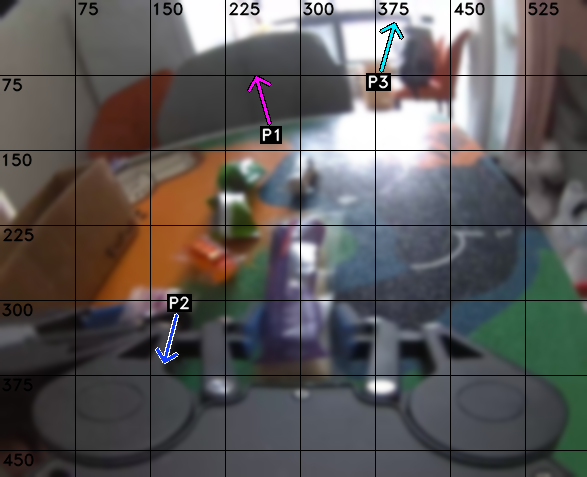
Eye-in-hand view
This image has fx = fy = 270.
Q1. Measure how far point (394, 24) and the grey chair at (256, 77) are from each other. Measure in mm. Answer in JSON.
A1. {"value_mm": 2702}

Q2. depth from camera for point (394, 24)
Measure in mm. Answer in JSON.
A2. {"value_mm": 2095}

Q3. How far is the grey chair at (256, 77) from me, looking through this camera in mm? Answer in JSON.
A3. {"value_mm": 559}

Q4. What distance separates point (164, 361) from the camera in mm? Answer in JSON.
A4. {"value_mm": 64}

